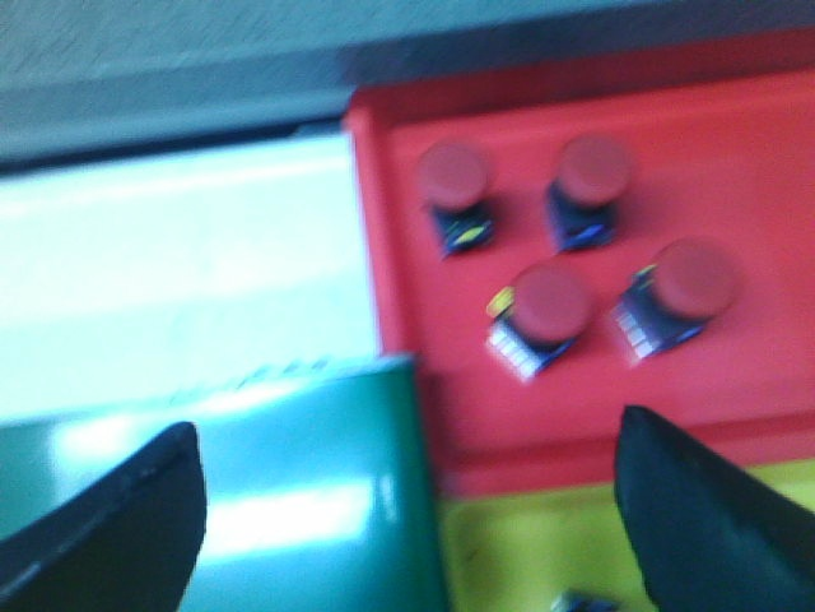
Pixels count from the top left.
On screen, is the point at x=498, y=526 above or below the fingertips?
Below.
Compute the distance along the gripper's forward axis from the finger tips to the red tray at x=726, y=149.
About 29.4 centimetres.
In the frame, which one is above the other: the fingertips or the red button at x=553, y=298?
The red button at x=553, y=298.
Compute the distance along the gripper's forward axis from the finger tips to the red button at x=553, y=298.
About 16.7 centimetres.
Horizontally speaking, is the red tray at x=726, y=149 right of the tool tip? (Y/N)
Y.
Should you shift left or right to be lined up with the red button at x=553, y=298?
Right.
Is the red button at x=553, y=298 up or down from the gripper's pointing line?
Down.
